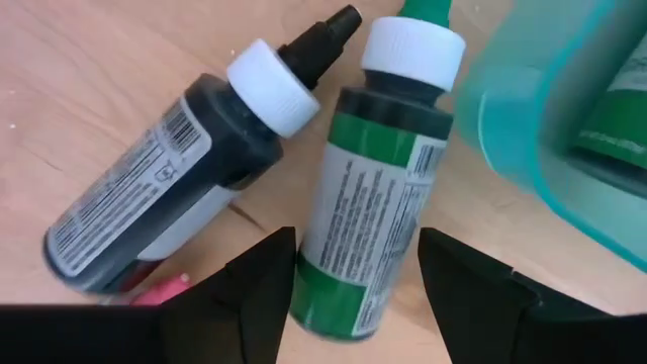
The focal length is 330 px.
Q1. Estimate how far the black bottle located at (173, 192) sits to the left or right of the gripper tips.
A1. Left: 5.4 cm.

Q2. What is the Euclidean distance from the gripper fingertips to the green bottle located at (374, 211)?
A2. Approximately 2.7 cm.

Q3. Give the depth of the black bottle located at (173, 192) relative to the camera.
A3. Approximately 9.5 cm.

